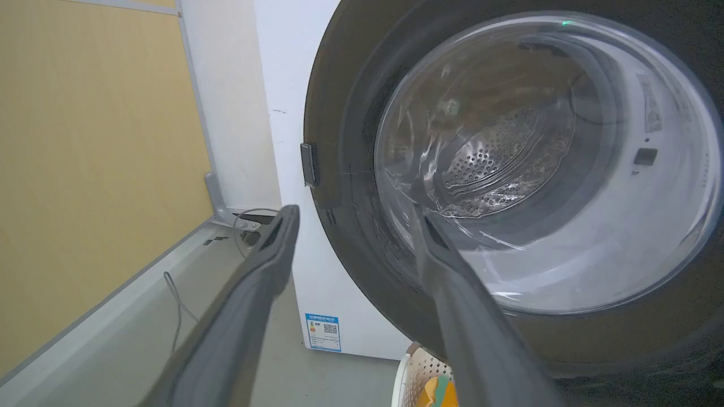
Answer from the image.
- point 189,190 depth (from camera): 939 mm
- camera depth of point 501,237: 429 mm
- depth at point 223,86: 901 mm
- camera range to point 189,206: 951 mm
- camera depth of point 59,289: 587 mm
- viewer distance to point 360,134: 361 mm
- point 380,52 distance from lens: 305 mm
